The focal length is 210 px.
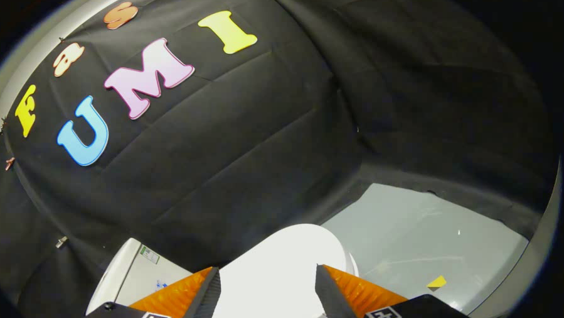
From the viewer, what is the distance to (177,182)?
0.80 metres

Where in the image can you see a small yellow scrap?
(436, 282)

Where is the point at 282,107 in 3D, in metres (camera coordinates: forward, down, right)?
(0.886, -0.264, 0.005)

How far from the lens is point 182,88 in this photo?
74.4cm

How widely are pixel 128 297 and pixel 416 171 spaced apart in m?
1.24

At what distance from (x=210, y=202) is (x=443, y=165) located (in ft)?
3.56

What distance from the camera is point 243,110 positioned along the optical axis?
2.731 feet

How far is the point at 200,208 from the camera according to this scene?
2.800 ft

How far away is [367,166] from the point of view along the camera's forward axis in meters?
1.10

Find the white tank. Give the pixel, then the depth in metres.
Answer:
(127, 275), 0.317 metres

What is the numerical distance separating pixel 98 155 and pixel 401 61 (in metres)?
1.36

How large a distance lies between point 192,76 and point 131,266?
0.82m

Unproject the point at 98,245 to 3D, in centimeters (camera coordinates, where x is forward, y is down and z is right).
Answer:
(70.2, 50.8, -102.8)

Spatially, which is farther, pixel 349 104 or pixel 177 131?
pixel 349 104

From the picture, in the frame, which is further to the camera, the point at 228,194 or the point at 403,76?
the point at 228,194

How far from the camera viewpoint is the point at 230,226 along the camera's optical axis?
92.5 centimetres

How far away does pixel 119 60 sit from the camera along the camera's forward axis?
64.9cm

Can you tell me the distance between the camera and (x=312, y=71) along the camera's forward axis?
0.90 metres
